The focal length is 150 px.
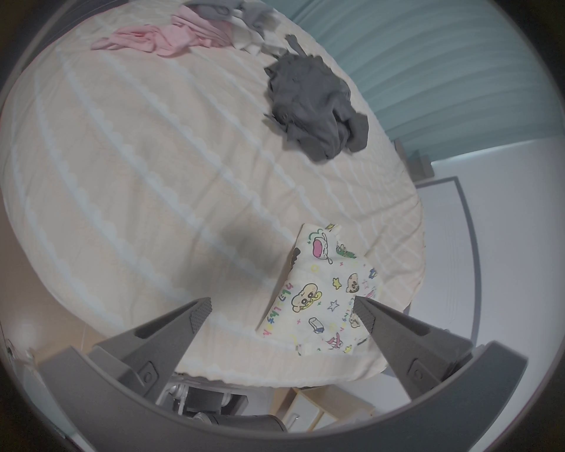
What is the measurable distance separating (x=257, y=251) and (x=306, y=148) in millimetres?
215

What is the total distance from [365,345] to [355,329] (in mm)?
241

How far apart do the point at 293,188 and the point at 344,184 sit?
0.18 metres

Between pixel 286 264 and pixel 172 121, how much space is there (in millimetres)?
271

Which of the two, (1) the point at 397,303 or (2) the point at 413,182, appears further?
(2) the point at 413,182

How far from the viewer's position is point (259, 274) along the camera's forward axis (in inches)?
8.16

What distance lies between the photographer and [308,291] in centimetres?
20.3

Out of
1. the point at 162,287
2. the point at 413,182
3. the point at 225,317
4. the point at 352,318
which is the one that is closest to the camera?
the point at 162,287

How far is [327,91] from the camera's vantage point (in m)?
0.23

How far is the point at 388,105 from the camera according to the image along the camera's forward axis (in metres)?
0.91

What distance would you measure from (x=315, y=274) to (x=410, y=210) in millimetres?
747

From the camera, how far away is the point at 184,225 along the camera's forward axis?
0.523ft

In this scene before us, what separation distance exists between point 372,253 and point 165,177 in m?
0.51

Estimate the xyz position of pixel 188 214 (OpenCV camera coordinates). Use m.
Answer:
(-0.112, -0.014, 0.164)

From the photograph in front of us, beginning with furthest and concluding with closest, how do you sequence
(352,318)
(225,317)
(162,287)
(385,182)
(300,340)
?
(385,182) > (352,318) > (300,340) > (225,317) > (162,287)

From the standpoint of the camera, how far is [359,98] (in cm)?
69.3

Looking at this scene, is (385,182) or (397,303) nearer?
(397,303)

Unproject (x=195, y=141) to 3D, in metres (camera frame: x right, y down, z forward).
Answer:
(-0.118, -0.115, 0.175)

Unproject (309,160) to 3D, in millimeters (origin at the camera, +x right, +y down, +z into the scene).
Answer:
(58, -137, 302)

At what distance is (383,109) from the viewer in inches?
37.65

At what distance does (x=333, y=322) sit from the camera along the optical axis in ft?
0.77

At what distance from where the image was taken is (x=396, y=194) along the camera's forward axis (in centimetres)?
64.1
